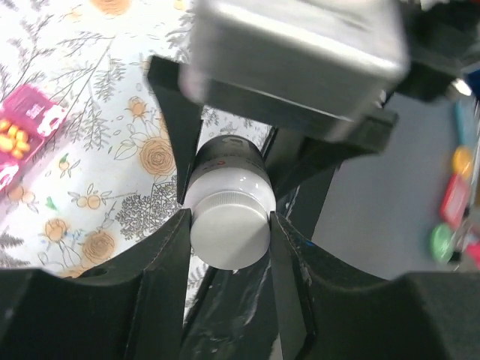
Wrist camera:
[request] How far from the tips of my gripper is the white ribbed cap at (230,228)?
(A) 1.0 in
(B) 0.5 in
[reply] B
